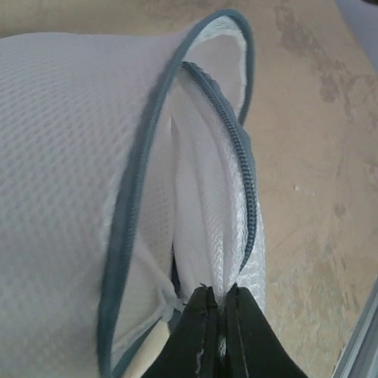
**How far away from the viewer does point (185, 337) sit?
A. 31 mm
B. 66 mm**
B.

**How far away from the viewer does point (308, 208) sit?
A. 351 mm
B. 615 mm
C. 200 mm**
A.

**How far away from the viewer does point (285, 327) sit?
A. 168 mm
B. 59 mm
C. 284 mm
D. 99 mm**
C.

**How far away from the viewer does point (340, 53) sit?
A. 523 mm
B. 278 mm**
A.

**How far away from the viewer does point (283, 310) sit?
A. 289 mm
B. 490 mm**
A.

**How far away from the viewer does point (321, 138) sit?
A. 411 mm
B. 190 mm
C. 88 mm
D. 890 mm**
A.

